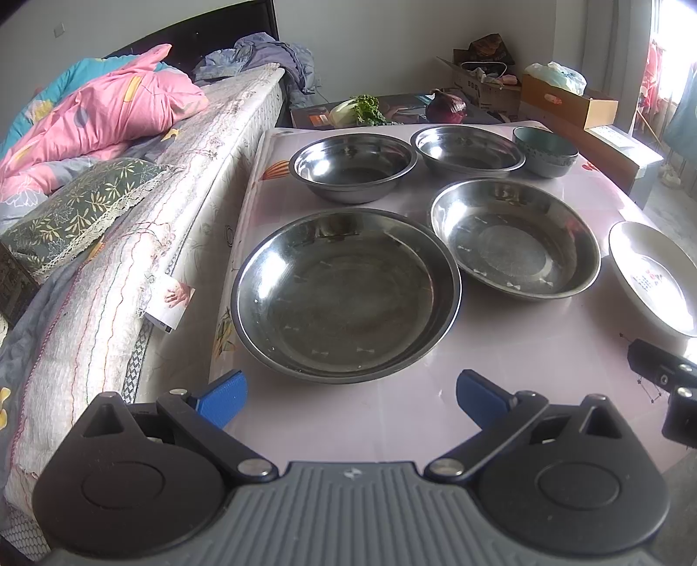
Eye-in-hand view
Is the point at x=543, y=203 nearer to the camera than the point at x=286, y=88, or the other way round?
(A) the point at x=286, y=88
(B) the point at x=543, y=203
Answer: (B)
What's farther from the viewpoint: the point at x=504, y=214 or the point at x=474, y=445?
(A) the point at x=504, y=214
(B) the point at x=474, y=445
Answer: (A)
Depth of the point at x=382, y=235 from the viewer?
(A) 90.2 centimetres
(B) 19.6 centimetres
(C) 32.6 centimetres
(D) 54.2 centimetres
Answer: (C)
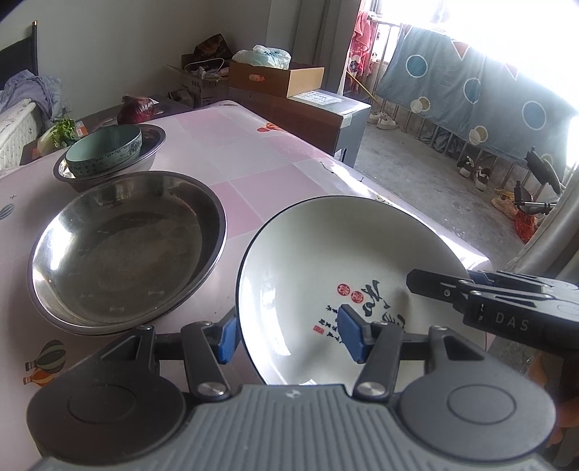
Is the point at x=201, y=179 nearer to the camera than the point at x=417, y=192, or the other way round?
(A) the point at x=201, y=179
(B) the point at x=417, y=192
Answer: (A)
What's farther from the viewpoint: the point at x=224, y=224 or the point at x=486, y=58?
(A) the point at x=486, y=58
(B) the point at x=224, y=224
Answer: (A)
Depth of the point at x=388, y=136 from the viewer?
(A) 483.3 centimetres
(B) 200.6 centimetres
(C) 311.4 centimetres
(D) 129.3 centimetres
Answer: (B)
